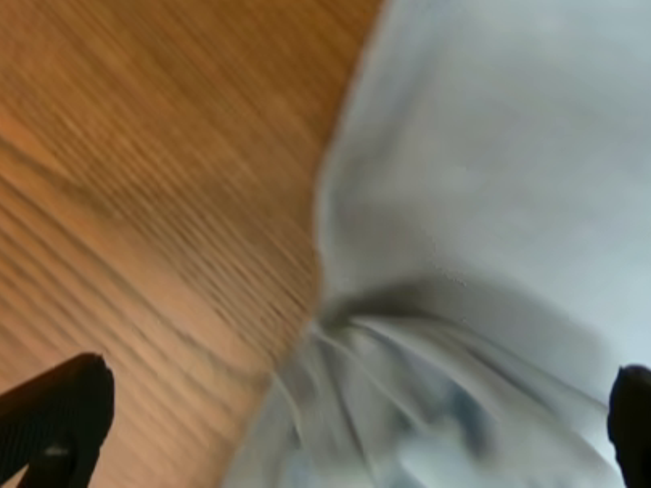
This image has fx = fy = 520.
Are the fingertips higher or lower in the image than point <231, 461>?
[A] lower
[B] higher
[B] higher

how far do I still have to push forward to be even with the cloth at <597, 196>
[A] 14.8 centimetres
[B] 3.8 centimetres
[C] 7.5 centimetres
[C] 7.5 centimetres

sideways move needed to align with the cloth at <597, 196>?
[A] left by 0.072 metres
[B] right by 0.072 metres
[B] right by 0.072 metres

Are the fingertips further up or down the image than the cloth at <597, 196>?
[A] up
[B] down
[B] down

